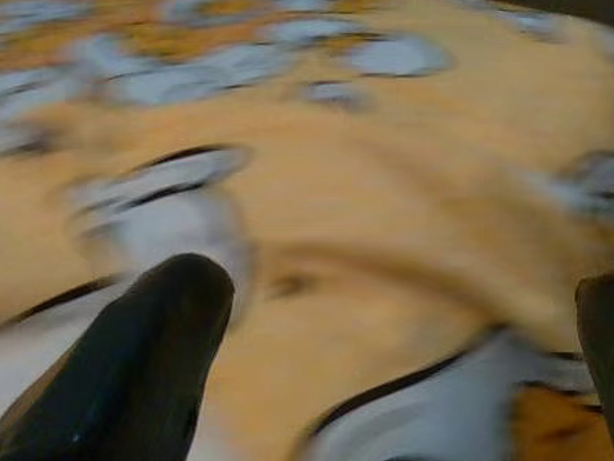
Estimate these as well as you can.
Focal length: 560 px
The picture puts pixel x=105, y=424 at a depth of 6.2 cm.
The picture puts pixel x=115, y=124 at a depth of 39.4 cm.
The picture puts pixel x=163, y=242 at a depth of 31.1 cm.
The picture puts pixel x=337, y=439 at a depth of 24.3 cm.
